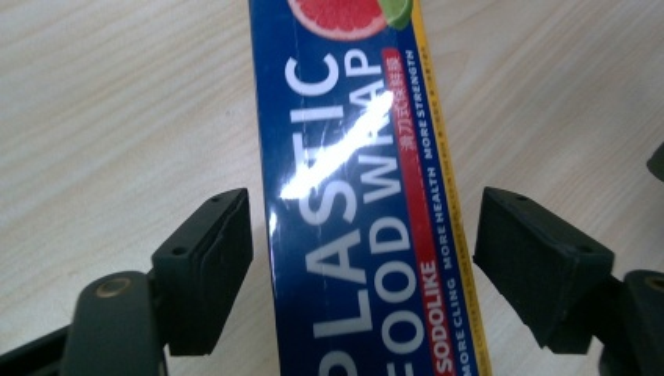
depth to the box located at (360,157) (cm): 8.7
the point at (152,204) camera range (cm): 12.8
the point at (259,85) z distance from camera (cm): 8.7
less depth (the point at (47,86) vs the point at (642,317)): point at (642,317)
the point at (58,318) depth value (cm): 11.6
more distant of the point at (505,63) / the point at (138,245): point at (505,63)
